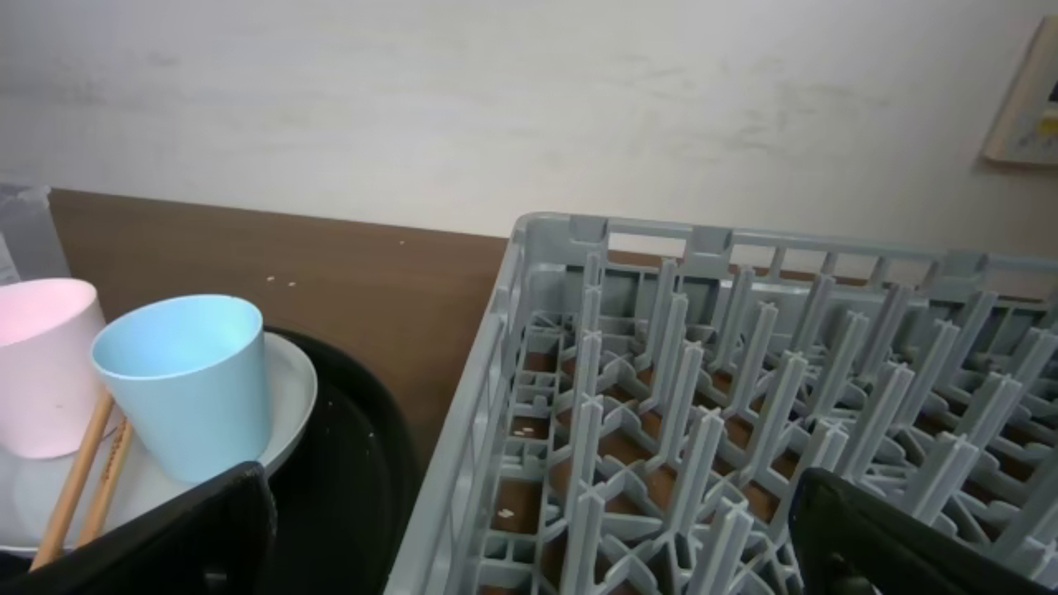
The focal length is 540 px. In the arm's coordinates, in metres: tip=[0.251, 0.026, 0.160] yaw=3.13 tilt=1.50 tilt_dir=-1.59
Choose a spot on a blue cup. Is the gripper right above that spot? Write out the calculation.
Blue cup: pixel (177, 354)
Where the gripper would land: below the picture
Offset right in the picture ≈ -0.196 m
Offset up in the picture ≈ 0.185 m
Picture right, in the arm's axes = (cos(yaw), sin(yaw)) = (cos(3.13), sin(3.13)) = (-1.000, 0.012)
Picture up, in the arm's axes = (-sin(yaw), cos(yaw)) = (-0.012, -1.000)
Move = offset right * picture right + offset up * picture up = -0.196 * (-1.000, 0.012) + 0.185 * (-0.012, -1.000) = (0.194, -0.187) m
Goal = tip + move = (0.251, 0.026) + (0.194, -0.187) = (0.445, -0.161) m
Distance to move = sqrt(0.194^2 + (-0.187)^2) = 0.269 m
Lined up (within 0.02 m)? 0.269 >= 0.02, so no
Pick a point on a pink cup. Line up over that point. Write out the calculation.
Pink cup: pixel (45, 361)
Where the gripper would land: below the picture
Offset right in the picture ≈ -0.245 m
Offset up in the picture ≈ 0.156 m
Picture right, in the arm's axes = (cos(yaw), sin(yaw)) = (cos(3.13), sin(3.13)) = (-1.000, 0.012)
Picture up, in the arm's axes = (-sin(yaw), cos(yaw)) = (-0.012, -1.000)
Move = offset right * picture right + offset up * picture up = -0.245 * (-1.000, 0.012) + 0.156 * (-0.012, -1.000) = (0.243, -0.159) m
Goal = tip + move = (0.251, 0.026) + (0.243, -0.159) = (0.494, -0.133) m
Distance to move = sqrt(0.243^2 + (-0.159)^2) = 0.290 m
Lined up before moving (within 0.02 m)? 0.290 >= 0.02, so no
